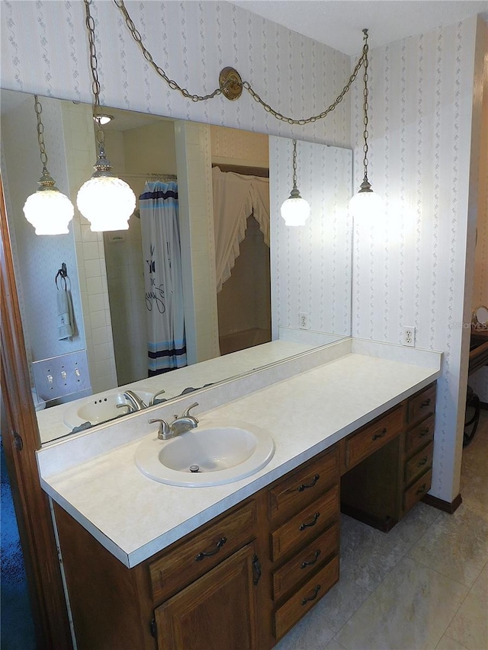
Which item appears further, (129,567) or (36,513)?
(36,513)

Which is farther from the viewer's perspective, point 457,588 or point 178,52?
point 457,588

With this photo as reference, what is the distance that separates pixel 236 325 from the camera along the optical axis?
212 cm

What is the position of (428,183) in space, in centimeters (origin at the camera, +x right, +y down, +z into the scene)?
(91, -70, 225)

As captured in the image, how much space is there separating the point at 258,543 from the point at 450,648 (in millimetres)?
919

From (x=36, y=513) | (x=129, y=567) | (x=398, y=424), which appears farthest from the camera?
(x=398, y=424)

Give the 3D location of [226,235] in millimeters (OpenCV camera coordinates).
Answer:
(-80, -400, 2016)

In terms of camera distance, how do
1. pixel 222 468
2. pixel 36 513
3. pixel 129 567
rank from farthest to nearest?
1. pixel 222 468
2. pixel 36 513
3. pixel 129 567

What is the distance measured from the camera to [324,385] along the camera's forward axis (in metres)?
2.21

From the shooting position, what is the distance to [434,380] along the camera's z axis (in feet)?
7.59

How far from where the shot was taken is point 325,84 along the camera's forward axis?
229 centimetres

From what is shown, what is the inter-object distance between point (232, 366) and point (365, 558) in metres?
1.12

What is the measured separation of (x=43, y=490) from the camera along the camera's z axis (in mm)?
1431

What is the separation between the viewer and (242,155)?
2.03 metres

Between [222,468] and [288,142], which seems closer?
[222,468]

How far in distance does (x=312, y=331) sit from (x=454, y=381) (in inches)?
30.2

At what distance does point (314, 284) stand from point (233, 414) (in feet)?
3.30

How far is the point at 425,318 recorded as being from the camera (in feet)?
7.76

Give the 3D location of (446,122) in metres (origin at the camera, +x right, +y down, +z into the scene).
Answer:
(0.96, -0.96, 2.14)

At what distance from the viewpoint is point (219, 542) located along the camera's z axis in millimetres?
1316

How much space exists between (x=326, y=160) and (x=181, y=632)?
2188mm

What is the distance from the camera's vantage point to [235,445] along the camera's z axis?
5.68 ft

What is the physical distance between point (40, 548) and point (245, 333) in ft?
3.87
